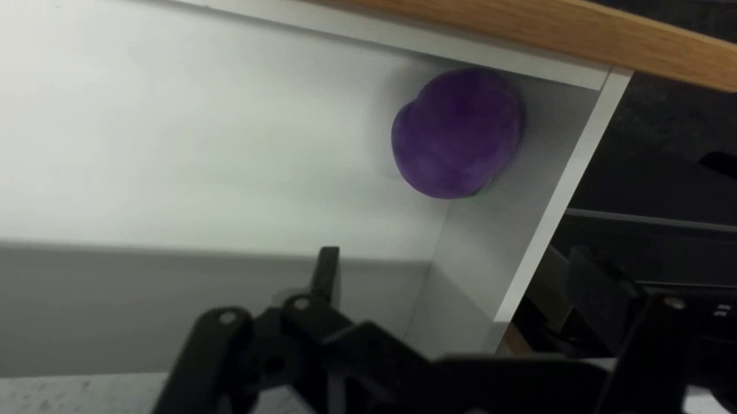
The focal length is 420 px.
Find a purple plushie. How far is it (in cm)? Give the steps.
Pixel: (456, 127)
Edges: (407, 182), (507, 82)
Size in the image = sqrt((507 - 407)^2 + (182 - 82)^2) = 141 px
Actual size: about 7.9 cm
Depth = focal length * actual size / size in the image = 420 * 7.9 / 141 = 23.5 cm
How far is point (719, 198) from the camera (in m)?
0.568
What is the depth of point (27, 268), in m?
0.273
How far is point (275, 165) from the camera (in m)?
0.279
